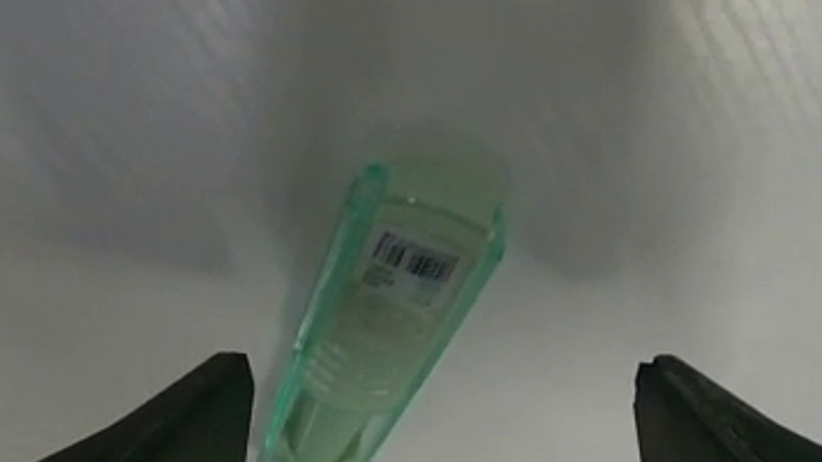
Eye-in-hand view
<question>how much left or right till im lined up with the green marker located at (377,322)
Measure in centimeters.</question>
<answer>Left: 1.1 cm</answer>
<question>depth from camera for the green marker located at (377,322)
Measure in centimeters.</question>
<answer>15.9 cm</answer>
